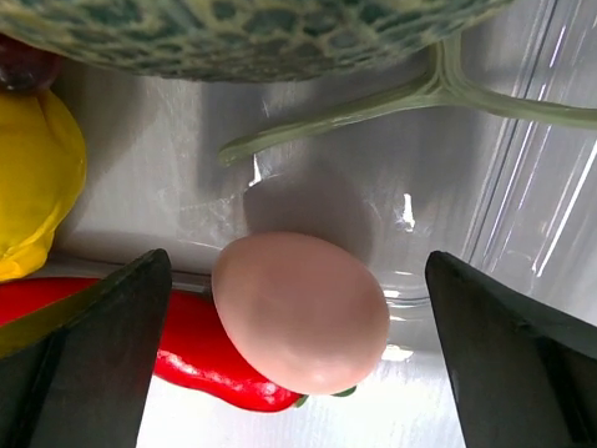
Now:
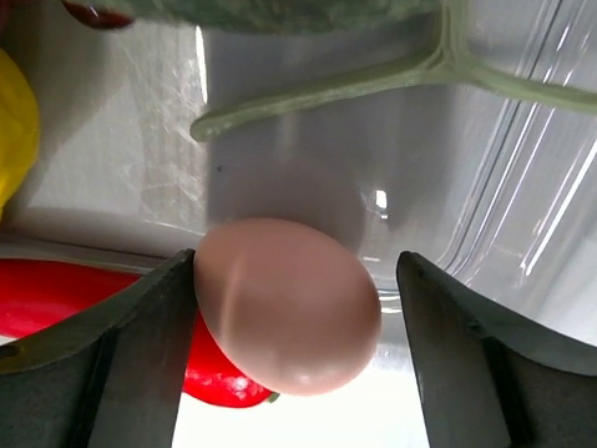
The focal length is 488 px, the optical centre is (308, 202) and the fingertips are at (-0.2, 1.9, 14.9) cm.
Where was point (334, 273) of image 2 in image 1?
[342, 280]
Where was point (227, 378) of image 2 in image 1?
[256, 383]
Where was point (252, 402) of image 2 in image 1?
[281, 406]
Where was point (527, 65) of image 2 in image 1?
[522, 85]
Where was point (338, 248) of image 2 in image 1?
[346, 257]
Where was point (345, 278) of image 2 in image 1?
[352, 284]
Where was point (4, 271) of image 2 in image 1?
[52, 288]
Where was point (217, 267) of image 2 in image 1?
[233, 278]
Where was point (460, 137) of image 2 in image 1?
[467, 150]
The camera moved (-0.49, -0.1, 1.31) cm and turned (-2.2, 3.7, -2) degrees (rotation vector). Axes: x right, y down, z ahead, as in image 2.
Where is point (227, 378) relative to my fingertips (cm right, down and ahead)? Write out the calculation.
Match in image 1: (256, 383)
Lens distortion: small
Without the rotation = (256, 383) rotated by (2.2, -3.7, 2) degrees = (219, 361)
Parallax in y = 361 - 378 = -17 px
Pixels from centre = 361 - 202 = 159 px
Depth = (focal length · move down - pixels from centre · move ahead) / parallax = (488 · (-0.1) - 159 · 1.31) / (-17) = (-48.8 - 208.29) / (-17) = -257.09 / (-17) = 15.1 cm
Right of the camera = (x - centre x) · depth / focal length = (227 - 308) · 15.1 / 488 = -2.5 cm
Down from the camera = (y - centre y) · depth / focal length = (378 - 202) · 15.1 / 488 = 5.4 cm
From the fingertips = (right, down, depth) - fingertips = (-2.5, 5.4, 15.1) - (-0.2, 1.9, 14.9) = (-2.3, 3.5, 0.2) cm
If I closed now, would that point be between the fingertips? no
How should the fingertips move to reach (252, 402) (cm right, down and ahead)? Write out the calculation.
Match in image 1: (281, 406)
Lens distortion: small
Without the rotation = (281, 406) rotated by (2.2, -3.7, 2) degrees = (243, 384)
Parallax in y = 384 - 402 = -18 px
Pixels from centre = 384 - 202 = 182 px
Depth = (focal length · move down - pixels from centre · move ahead) / parallax = (488 · (-0.1) - 182 · 1.31) / (-18) = (-48.8 - 238.42) / (-18) = -287.22 / (-18) = 16.0 cm
Right of the camera = (x - centre x) · depth / focal length = (252 - 308) · 16.0 / 488 = -1.8 cm
Down from the camera = (y - centre y) · depth / focal length = (402 - 202) · 16.0 / 488 = 6.6 cm
From the fingertips = (right, down, depth) - fingertips = (-1.8, 6.6, 16.0) - (-0.2, 1.9, 14.9) = (-1.6, 4.7, 1.1) cm
If I closed now, would that point be between the fingertips? no
